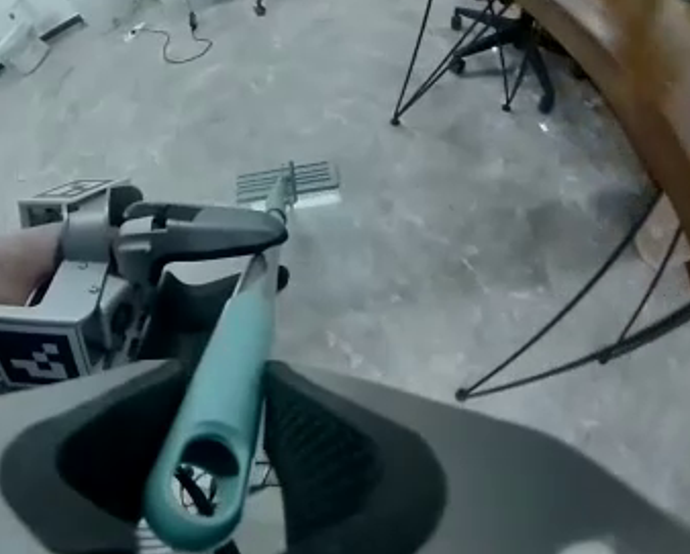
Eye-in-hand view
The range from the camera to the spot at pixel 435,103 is 110.1 centimetres.
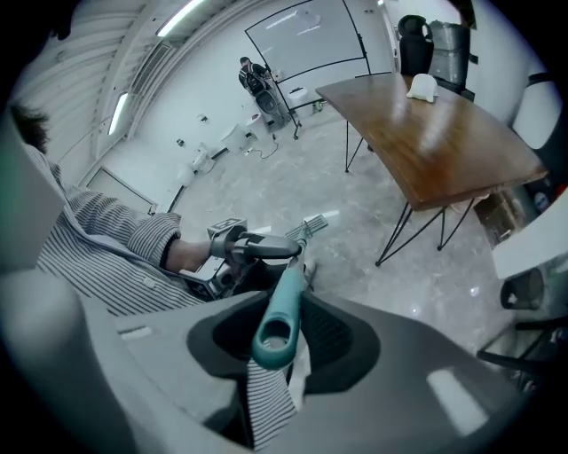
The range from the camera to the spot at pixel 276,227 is 122.7 centimetres.
